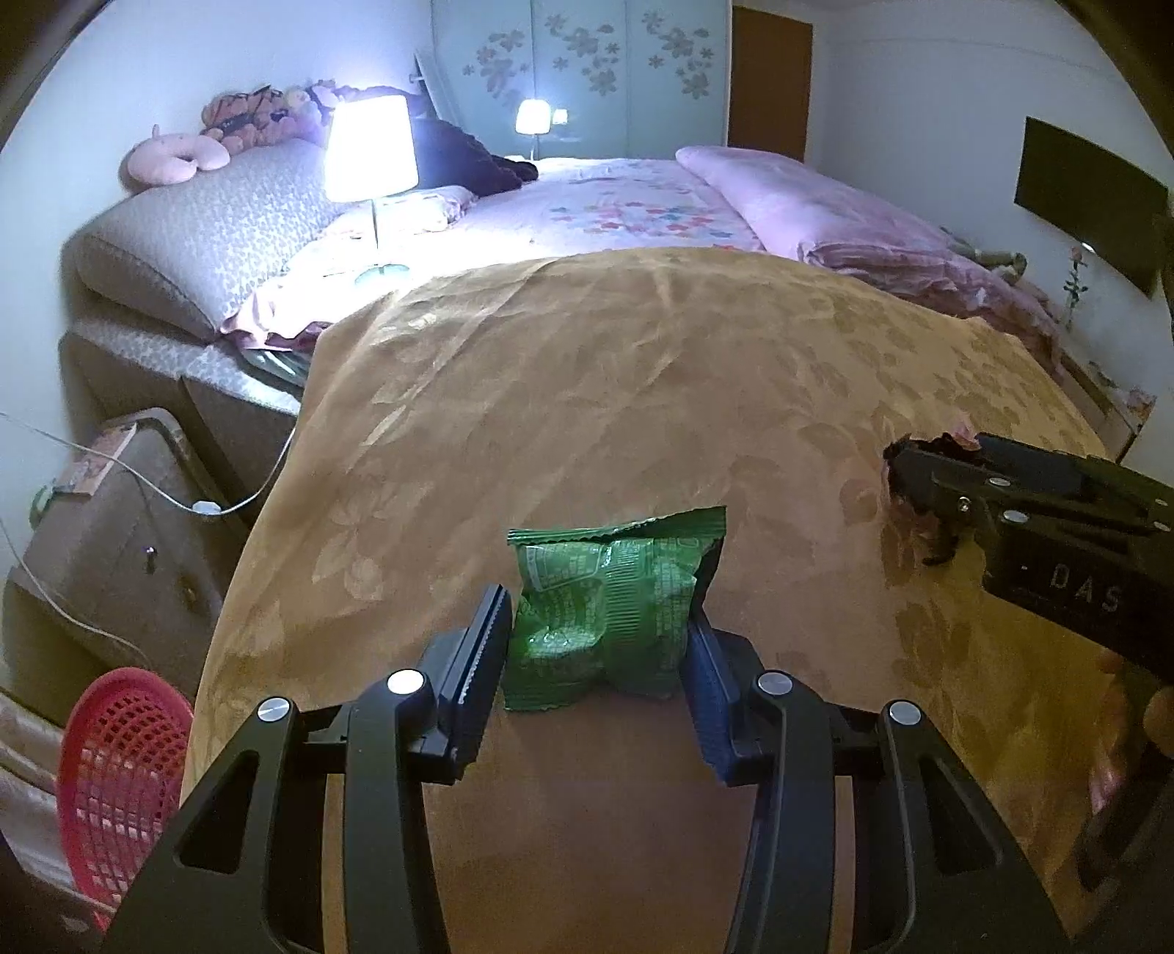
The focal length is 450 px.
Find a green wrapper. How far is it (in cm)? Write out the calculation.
Position in the image: (605, 601)
Edge pixels: (607, 527), (622, 690)
Span in pixels = √((622 − 607)² + (690 − 527)²) = 164 px
Actual span ≈ 4.3 cm
Distance = focal length × actual span ÷ span in pixels = 450 × 4.3 ÷ 164 = 11.8 cm
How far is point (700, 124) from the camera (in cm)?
251.3
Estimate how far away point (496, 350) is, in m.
0.219
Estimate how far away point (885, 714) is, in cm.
6.3
